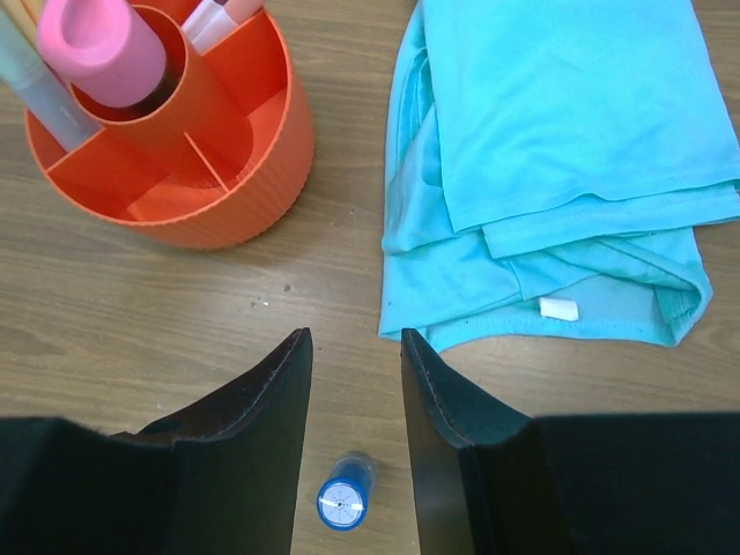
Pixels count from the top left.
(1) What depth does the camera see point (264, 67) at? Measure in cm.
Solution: Depth: 27.1 centimetres.
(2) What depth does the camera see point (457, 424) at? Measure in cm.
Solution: Depth: 7.3 centimetres.
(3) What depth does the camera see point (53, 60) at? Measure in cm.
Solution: Depth: 18.1 centimetres.
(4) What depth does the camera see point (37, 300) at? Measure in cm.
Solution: Depth: 33.3 centimetres.
